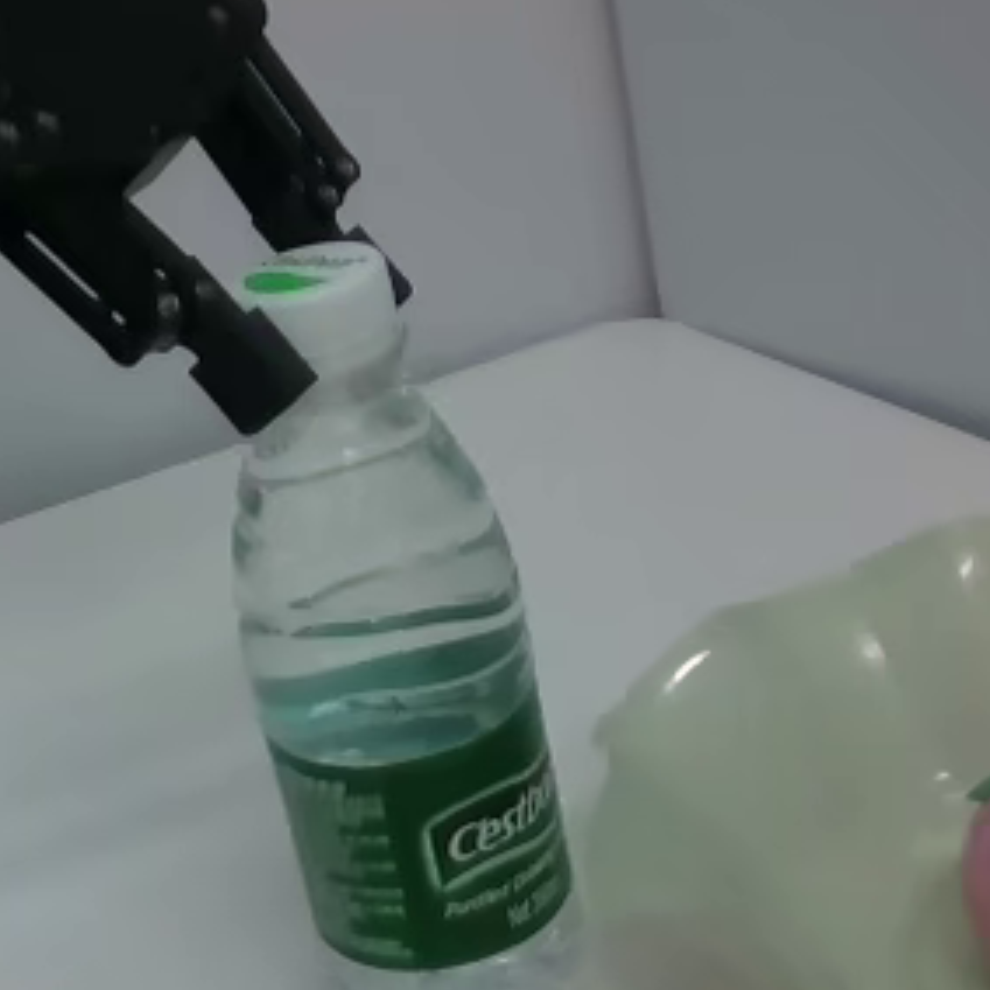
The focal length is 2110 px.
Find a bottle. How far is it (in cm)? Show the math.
Pixel: (421, 715)
Edges: (249, 678), (525, 628)
Apparent size = √((525 - 249)² + (678 - 628)²) = 280 px
Actual size ≈ 5.8 cm
Depth = focal length · actual size / apparent size = 2110 · 5.8 / 280 = 43.7 cm
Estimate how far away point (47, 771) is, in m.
0.666
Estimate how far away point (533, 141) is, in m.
0.901
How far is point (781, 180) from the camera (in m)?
0.806
